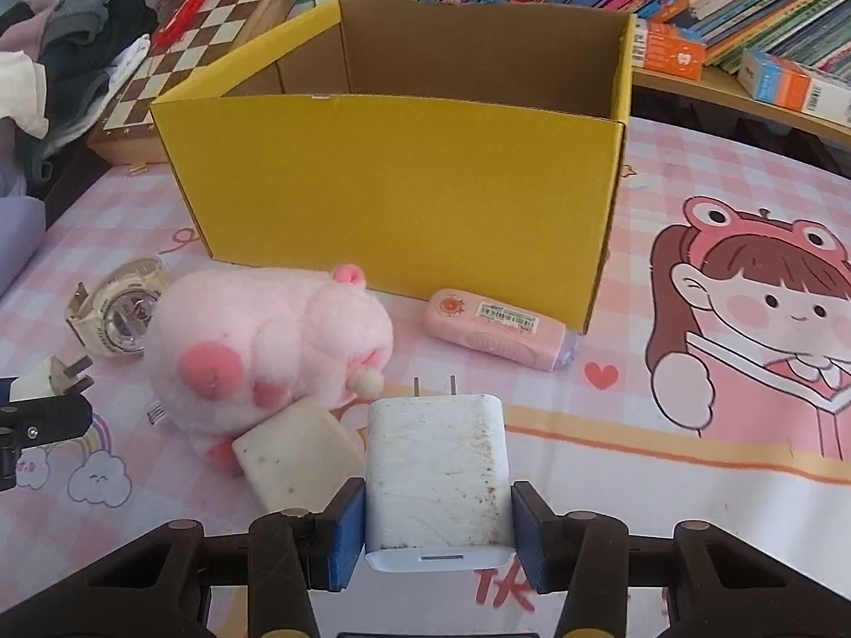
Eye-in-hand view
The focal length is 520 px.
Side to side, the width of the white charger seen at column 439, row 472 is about 3.8 cm.
